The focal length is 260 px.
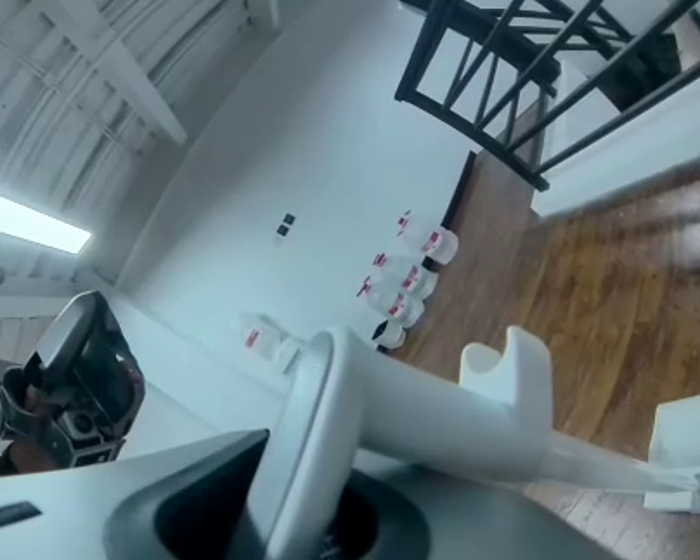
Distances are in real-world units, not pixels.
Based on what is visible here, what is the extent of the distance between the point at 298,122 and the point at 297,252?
1.313m

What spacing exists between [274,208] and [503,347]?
6.582 ft

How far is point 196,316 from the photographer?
6.749 feet

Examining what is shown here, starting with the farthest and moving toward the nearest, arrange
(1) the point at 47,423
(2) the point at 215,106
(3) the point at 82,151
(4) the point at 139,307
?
(2) the point at 215,106
(4) the point at 139,307
(3) the point at 82,151
(1) the point at 47,423

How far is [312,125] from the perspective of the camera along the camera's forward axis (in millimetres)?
2396

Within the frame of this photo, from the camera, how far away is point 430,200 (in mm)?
2561

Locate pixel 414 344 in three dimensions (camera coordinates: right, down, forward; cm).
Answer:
(48.9, 46.2, 194.8)

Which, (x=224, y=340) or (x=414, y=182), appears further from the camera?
(x=414, y=182)

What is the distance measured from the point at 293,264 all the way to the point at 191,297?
3.261 ft

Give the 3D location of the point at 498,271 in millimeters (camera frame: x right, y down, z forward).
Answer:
(852, -58, 1499)

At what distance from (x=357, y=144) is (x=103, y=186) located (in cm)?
242.9

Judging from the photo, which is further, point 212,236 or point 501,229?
point 212,236

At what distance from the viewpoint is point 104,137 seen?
4.635ft

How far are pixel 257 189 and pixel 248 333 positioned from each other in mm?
1319

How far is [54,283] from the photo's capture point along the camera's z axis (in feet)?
4.439

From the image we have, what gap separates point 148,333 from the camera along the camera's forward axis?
179.4cm

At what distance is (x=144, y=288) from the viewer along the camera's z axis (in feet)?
6.439

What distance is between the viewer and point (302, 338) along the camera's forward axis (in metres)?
2.233

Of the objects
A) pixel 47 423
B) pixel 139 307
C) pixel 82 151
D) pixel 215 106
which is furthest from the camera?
pixel 215 106

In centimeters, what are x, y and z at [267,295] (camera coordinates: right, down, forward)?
(-71.3, 13.3, 221.1)

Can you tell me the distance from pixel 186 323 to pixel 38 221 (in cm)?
148.6

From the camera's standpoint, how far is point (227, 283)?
2146 mm

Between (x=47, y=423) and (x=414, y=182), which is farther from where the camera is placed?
(x=414, y=182)
